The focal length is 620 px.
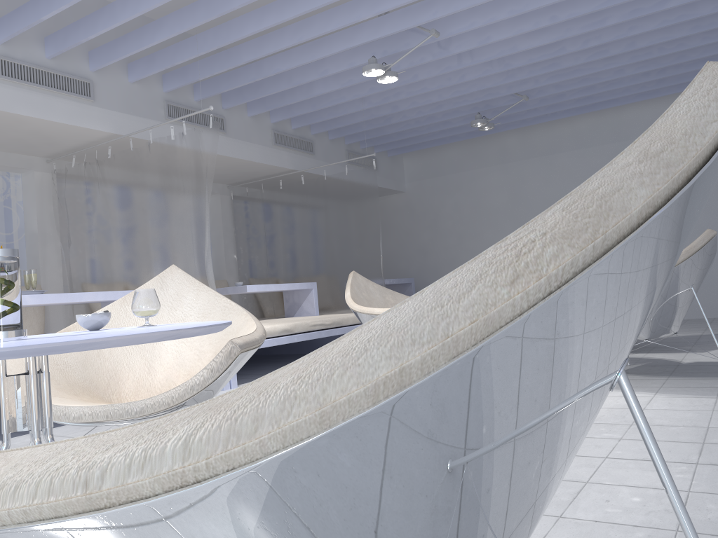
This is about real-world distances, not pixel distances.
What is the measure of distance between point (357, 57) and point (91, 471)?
509 cm

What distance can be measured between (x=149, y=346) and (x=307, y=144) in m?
4.95

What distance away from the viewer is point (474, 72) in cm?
567

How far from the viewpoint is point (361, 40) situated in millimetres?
4668

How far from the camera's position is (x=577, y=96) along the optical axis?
6534 mm

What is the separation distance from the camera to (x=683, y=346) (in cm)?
456

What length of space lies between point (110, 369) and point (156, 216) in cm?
257

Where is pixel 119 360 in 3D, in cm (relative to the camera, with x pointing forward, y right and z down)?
(233, -90, 34)

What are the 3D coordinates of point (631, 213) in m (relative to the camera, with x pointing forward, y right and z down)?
(0.43, 0.19, -0.04)

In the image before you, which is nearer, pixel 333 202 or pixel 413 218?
pixel 333 202

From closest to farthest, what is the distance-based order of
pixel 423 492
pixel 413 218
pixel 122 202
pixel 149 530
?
pixel 149 530 < pixel 423 492 < pixel 122 202 < pixel 413 218

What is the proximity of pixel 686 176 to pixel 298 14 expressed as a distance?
13.2 feet

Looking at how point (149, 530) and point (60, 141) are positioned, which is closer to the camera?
point (149, 530)

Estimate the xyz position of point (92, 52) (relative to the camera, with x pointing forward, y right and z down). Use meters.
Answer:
(4.73, -2.02, -1.65)

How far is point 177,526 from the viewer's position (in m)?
0.37

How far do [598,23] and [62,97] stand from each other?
13.3 ft

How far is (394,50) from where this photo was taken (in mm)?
4915

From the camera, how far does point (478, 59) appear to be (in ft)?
17.3

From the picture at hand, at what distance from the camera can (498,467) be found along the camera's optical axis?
0.46m

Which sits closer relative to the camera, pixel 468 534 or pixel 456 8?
pixel 468 534

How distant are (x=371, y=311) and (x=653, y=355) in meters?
1.94

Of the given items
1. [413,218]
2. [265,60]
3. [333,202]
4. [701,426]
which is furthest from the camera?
[413,218]

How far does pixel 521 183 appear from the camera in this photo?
8.03 metres
